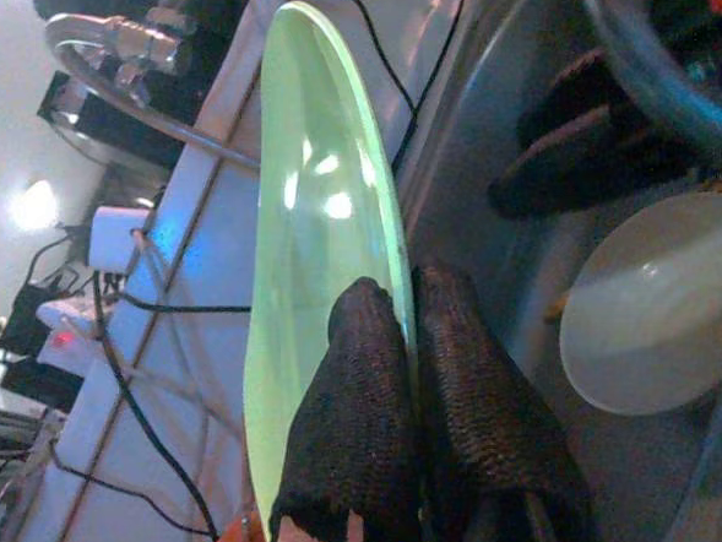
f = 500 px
Q1. i need the depth for pixel [261, 435]
[A] 13.2 centimeters [B] 7.5 centimeters [C] 41.0 centimeters [D] 23.3 centimeters
A1. D

Q2. Pixel [685, 369] to pixel [124, 434], how far?
[A] 51.5 centimeters [B] 32.9 centimeters
A2. A

Q3. Say the depth of pixel [402, 375].
[A] 3.3 centimeters [B] 4.8 centimeters [C] 7.0 centimeters [D] 10.3 centimeters
A3. C

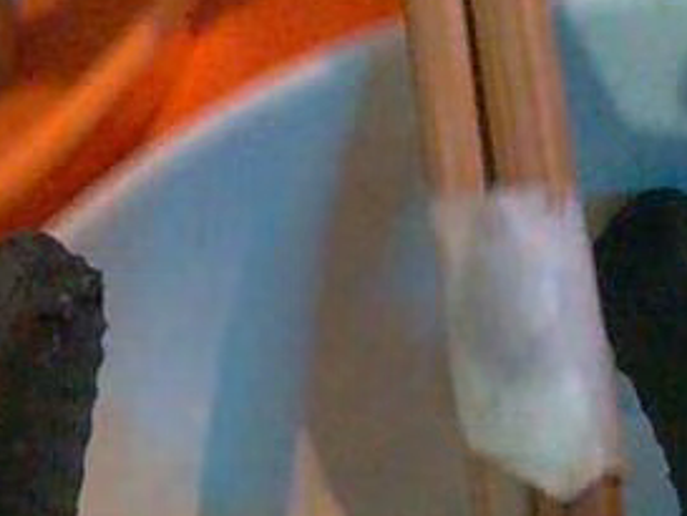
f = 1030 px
Q4. i need the depth for pixel [215, 509]
[A] 5.7 centimeters [B] 12.4 centimeters
A4. B

Q5. Pixel [36, 275] to pixel [615, 471], how far?
[A] 5.1 centimeters [B] 7.8 centimeters [C] 12.0 centimeters
A5. A

Q6. Say the depth of pixel [351, 169].
[A] 5.4 centimeters [B] 11.3 centimeters
A6. B

